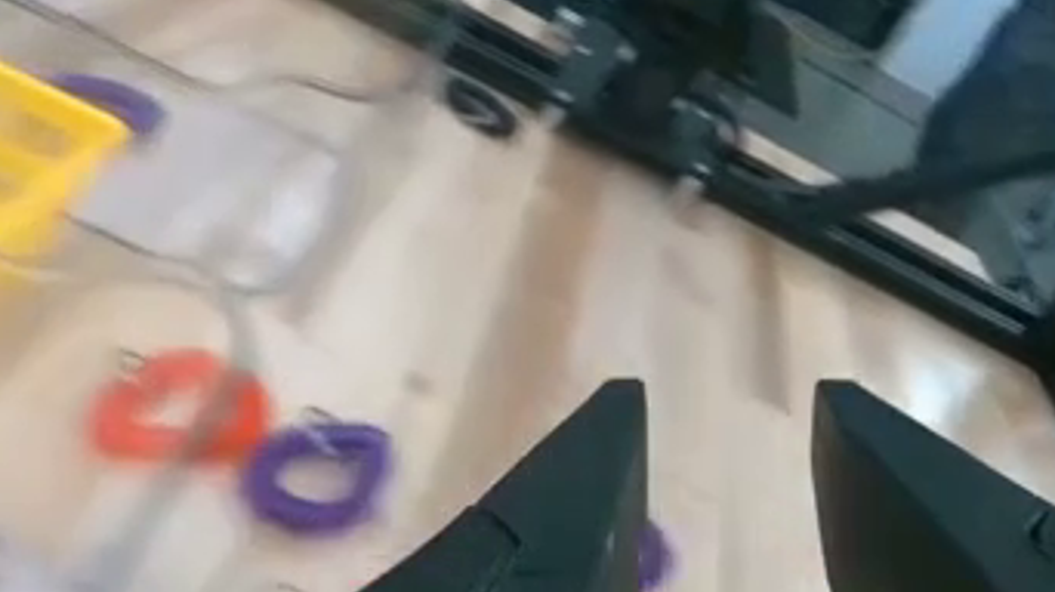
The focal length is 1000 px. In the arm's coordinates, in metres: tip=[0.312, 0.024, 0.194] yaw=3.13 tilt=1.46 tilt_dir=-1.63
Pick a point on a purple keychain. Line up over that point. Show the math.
Purple keychain: at (353, 445)
Going straight down, the gripper lands: below the picture
Error right in the picture ≈ -0.037 m
Error up in the picture ≈ 0.203 m
Picture right, in the arm's axes = (cos(yaw), sin(yaw)) = (cos(3.13), sin(3.13)) = (-1.000, 0.012)
Picture up, in the arm's axes = (-sin(yaw), cos(yaw)) = (-0.012, -1.000)
Move = error right × picture right + error up × picture up = -0.037 × (-1.000, 0.012) + 0.203 × (-0.012, -1.000) = (0.035, -0.203) m
Target = tip + move = (0.312, 0.024) + (0.035, -0.203) = (0.347, -0.179) m
Distance to move = √(0.035² + (-0.203)²) = 0.206 m
Lined up to begin with (within 0.02 m)? 0.206 ≥ 0.02, so no
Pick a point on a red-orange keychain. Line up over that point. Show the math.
Red-orange keychain: at (183, 371)
Going straight down, the gripper lands: below the picture
Error right in the picture ≈ -0.101 m
Error up in the picture ≈ 0.206 m
Picture right, in the arm's axes = (cos(yaw), sin(yaw)) = (cos(3.13), sin(3.13)) = (-1.000, 0.012)
Picture up, in the arm's axes = (-sin(yaw), cos(yaw)) = (-0.012, -1.000)
Move = error right × picture right + error up × picture up = -0.101 × (-1.000, 0.012) + 0.206 × (-0.012, -1.000) = (0.099, -0.207) m
Target = tip + move = (0.312, 0.024) + (0.099, -0.207) = (0.411, -0.183) m
Distance to move = √(0.099² + (-0.207)²) = 0.229 m
Lined up to begin with (within 0.02 m)? 0.229 ≥ 0.02, so no
